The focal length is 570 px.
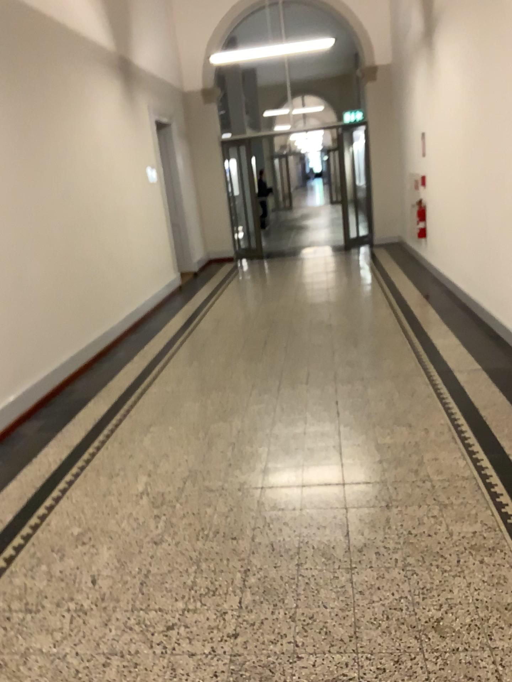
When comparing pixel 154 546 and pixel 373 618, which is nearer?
pixel 373 618

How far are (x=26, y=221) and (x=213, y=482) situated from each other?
265cm

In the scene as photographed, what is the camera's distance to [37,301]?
4371mm

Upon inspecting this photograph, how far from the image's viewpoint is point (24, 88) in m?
4.47

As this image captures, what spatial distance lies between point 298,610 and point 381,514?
0.64 meters

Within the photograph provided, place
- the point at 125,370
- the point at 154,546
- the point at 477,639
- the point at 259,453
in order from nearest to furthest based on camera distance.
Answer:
the point at 477,639 < the point at 154,546 < the point at 259,453 < the point at 125,370

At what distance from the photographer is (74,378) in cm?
476

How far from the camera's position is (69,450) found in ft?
11.3

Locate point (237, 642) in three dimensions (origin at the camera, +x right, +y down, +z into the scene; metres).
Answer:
(-0.07, 1.00, 1.90)

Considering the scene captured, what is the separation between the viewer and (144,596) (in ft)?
7.05

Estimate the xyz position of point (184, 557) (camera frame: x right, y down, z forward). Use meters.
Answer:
(-0.30, 0.89, 2.35)

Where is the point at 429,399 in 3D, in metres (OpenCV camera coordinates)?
(1.08, 0.38, 3.59)

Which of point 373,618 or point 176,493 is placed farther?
point 176,493

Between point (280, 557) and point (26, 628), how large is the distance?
960 mm

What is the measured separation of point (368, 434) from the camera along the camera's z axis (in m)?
3.22

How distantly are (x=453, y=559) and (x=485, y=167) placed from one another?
11.5 ft

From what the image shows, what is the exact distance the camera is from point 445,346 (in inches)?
176

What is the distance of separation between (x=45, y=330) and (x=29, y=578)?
8.03 ft

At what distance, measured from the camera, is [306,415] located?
11.6ft

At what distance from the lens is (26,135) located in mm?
4465

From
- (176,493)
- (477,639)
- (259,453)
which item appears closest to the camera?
(477,639)

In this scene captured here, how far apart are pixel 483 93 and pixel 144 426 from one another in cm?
369

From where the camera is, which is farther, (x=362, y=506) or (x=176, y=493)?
(x=176, y=493)
